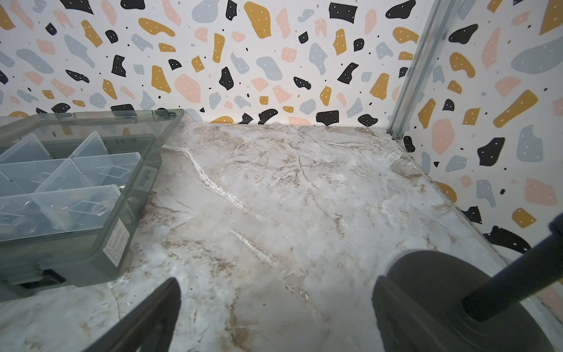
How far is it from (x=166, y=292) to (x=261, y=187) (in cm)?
21.2

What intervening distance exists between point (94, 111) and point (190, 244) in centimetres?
48.9

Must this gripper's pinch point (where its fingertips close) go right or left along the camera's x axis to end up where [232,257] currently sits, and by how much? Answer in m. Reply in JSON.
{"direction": "left", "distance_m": 0.046}

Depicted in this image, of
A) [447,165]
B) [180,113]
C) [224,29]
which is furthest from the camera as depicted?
[180,113]

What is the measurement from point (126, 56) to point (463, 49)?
0.64m

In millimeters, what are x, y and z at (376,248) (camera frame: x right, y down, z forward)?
(111, 78, 222)

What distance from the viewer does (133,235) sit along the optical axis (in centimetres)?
22.6

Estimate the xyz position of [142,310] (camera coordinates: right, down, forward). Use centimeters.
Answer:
(-4.9, 4.6, 7.2)

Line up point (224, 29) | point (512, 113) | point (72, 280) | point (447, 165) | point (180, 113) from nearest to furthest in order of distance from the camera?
point (72, 280), point (512, 113), point (447, 165), point (224, 29), point (180, 113)

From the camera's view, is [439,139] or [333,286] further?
[439,139]

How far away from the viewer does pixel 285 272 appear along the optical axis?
0.20 m

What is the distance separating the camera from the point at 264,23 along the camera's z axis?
1.272 ft

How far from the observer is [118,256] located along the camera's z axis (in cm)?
18.8

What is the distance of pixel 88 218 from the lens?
0.21 meters

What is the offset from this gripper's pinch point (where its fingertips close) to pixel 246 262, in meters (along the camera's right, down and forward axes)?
(-0.031, 0.035, 0.111)

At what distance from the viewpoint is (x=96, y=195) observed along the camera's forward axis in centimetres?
19.6

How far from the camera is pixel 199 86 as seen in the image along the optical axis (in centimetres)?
45.4

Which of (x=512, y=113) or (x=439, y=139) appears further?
(x=439, y=139)

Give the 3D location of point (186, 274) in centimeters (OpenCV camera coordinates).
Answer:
(-8.9, 9.2, 19.4)

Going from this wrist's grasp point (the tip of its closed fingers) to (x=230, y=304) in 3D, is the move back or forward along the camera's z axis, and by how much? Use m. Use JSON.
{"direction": "forward", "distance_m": 0.081}

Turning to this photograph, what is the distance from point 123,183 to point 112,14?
34.0cm

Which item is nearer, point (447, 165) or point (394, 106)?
point (447, 165)

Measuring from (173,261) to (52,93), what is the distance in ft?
1.81

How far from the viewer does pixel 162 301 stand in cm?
8.0

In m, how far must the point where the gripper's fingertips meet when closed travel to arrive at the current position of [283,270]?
0.11

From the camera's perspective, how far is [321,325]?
0.545 ft

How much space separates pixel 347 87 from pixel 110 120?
0.53 metres
